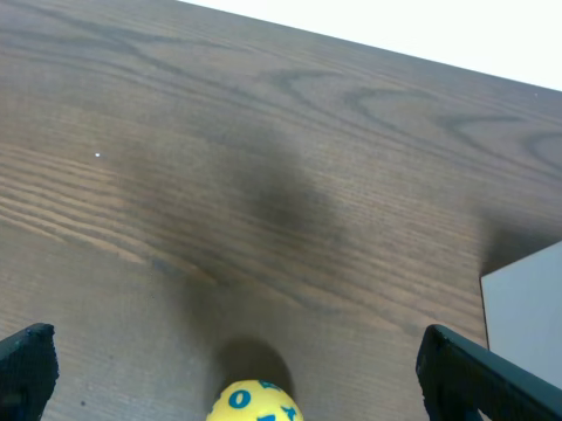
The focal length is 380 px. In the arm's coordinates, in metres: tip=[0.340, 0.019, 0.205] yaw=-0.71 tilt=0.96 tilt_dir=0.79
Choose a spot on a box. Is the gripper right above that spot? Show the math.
Box: pixel (542, 294)
Where the gripper would land: (204, 394)
Error right in the image: about 0.244 m
Error up in the image: about 0.065 m
Image right, in the arm's axes = (cos(yaw), sin(yaw)) = (cos(-0.71), sin(-0.71)) = (0.758, -0.652)
Image up, in the arm's axes = (-sin(yaw), cos(yaw)) = (0.652, 0.758)
Move = error right * image right + error up * image up = 0.244 * (0.758, -0.652) + 0.065 * (0.652, 0.758) = (0.227, -0.110) m
Target = tip + move = (0.340, 0.019) + (0.227, -0.110) = (0.567, -0.091) m
Length of the move = sqrt(0.227^2 + (-0.110)^2) = 0.252 m
Lined up (within 0.02 m)? 0.252 >= 0.02, so no
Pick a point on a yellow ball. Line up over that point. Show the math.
Yellow ball: pixel (254, 401)
Where the gripper would land: (204, 394)
Error right in the image: about 0.030 m
Error up in the image: about -0.007 m
Image right, in the arm's axes = (cos(yaw), sin(yaw)) = (cos(-0.71), sin(-0.71)) = (0.758, -0.652)
Image up, in the arm's axes = (-sin(yaw), cos(yaw)) = (0.652, 0.758)
Move = error right * image right + error up * image up = 0.030 * (0.758, -0.652) + (-0.007) * (0.652, 0.758) = (0.018, -0.025) m
Target = tip + move = (0.340, 0.019) + (0.018, -0.025) = (0.358, -0.006) m
Length of the move = sqrt(0.018^2 + (-0.025)^2) = 0.031 m
Lined up before moving (within 0.02 m)? 0.031 >= 0.02, so no
